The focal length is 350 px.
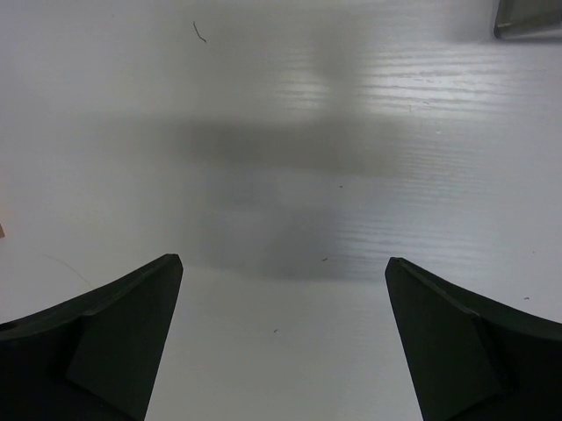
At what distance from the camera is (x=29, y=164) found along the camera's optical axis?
0.219m

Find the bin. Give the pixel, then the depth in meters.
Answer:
[527, 19], 0.153 meters

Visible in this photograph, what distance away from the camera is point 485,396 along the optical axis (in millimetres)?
75

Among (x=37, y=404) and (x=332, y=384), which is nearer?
(x=37, y=404)

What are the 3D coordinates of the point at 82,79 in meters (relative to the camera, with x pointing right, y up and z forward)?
(-0.116, 0.077, 0.194)

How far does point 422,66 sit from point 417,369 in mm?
138

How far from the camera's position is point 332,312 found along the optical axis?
0.230m

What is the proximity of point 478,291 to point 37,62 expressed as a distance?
0.292 m

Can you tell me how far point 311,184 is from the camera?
0.652ft

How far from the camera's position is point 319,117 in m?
0.184

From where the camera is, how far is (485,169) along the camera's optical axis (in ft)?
0.600

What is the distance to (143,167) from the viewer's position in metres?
0.209

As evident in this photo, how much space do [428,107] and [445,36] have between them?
33 millimetres

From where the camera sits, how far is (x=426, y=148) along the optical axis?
18.3cm

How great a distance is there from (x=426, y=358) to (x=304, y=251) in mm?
116

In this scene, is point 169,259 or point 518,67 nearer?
point 169,259

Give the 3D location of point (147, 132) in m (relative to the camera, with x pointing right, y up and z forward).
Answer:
(-0.081, 0.048, 0.200)
